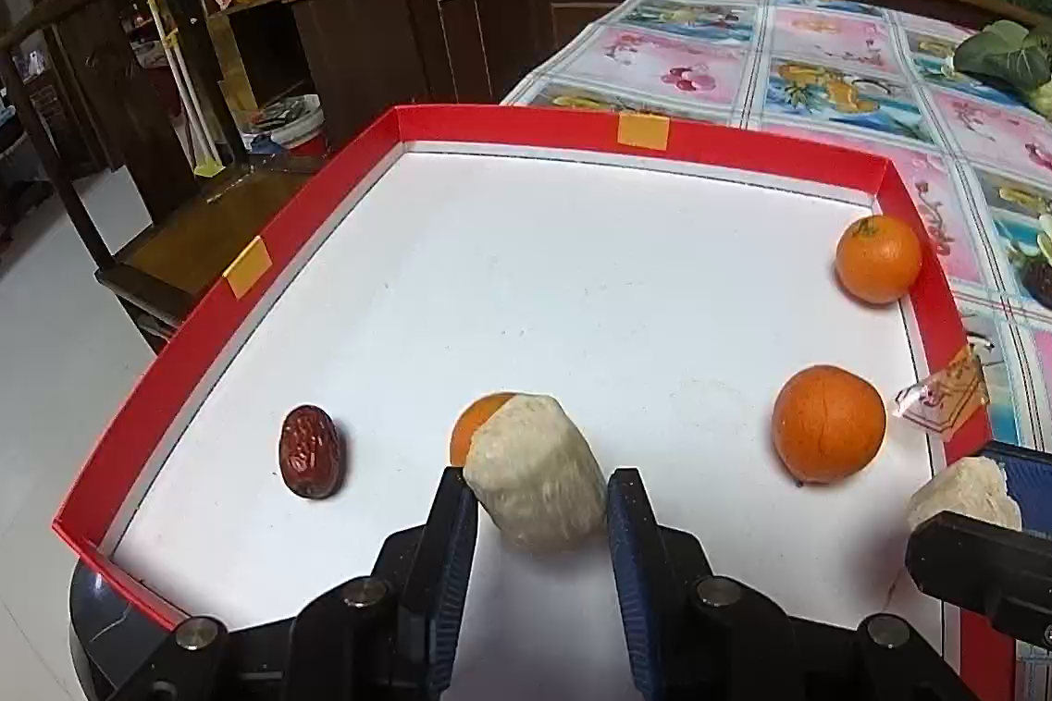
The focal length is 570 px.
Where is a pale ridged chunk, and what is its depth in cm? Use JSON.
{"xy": [537, 483], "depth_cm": 10.8}
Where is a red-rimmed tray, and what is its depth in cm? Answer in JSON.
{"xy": [197, 321], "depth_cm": 18.0}
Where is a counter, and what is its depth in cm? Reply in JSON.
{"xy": [854, 34], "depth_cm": 45.5}
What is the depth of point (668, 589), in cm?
8.1
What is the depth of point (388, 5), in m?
1.250
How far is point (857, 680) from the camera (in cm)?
6.0
